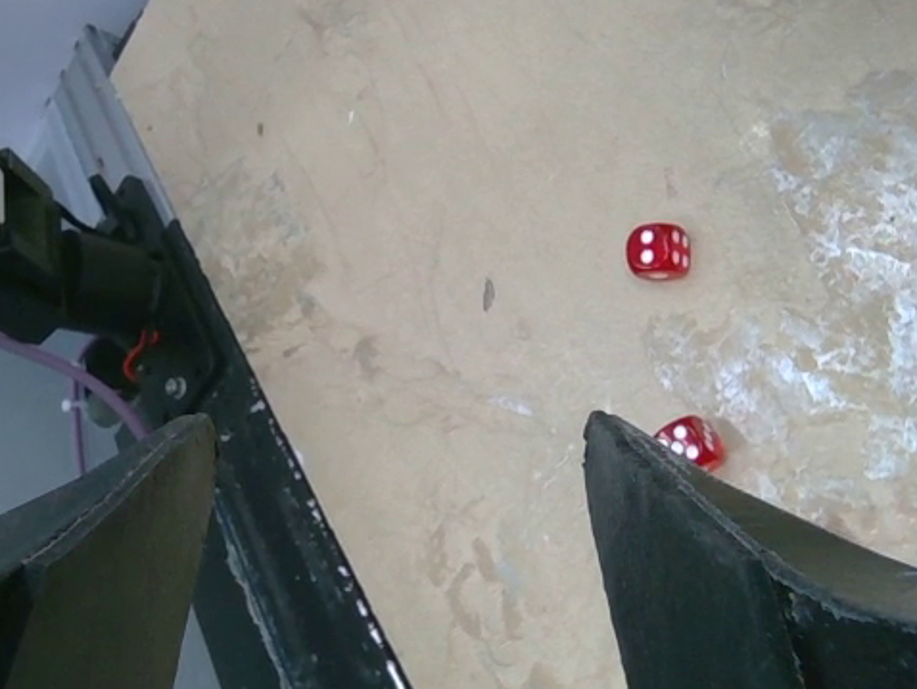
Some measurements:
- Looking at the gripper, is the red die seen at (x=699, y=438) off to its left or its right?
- That's right.
